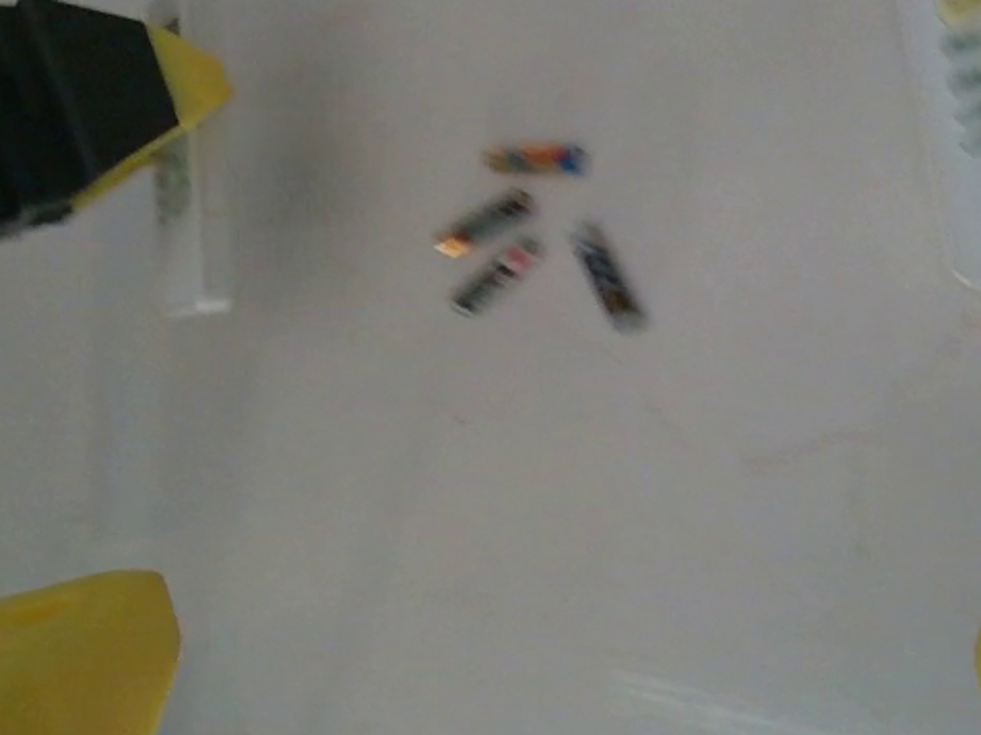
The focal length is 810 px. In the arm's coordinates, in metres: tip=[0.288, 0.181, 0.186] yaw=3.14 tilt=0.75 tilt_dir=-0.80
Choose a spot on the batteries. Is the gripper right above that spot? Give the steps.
Batteries: at (504, 213)
Where the gripper would land: (899, 462)
Offset right in the image ≈ -0.142 m
Offset up in the image ≈ 0.088 m
Image right, in the arm's axes = (cos(yaw), sin(yaw)) = (cos(3.14), sin(3.14)) = (-1.000, 0.002)
Image up, in the arm's axes = (-sin(yaw), cos(yaw)) = (-0.002, -1.000)
Move = offset right × image right + offset up × image up = -0.142 × (-1.000, 0.002) + 0.088 × (-0.002, -1.000) = (0.142, -0.088) m
Target = tip + move = (0.288, 0.181) + (0.142, -0.088) = (0.430, 0.093) m
Length of the move = √(0.142² + (-0.088)²) = 0.167 m
Lined up (within 0.02 m)? 0.167 ≥ 0.02, so no
